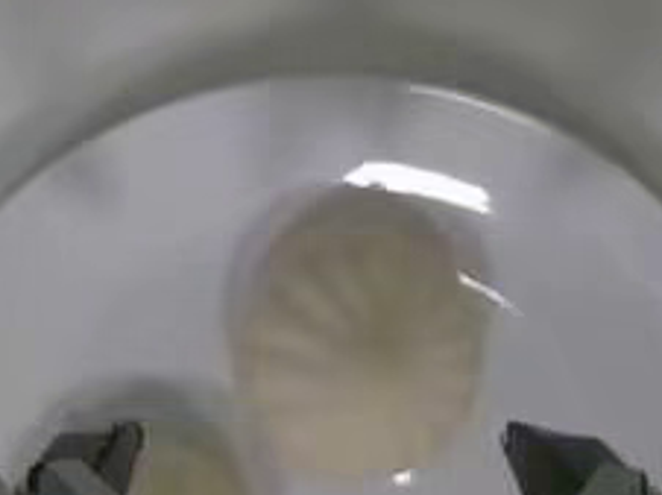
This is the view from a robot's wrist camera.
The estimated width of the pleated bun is 8.3 centimetres.
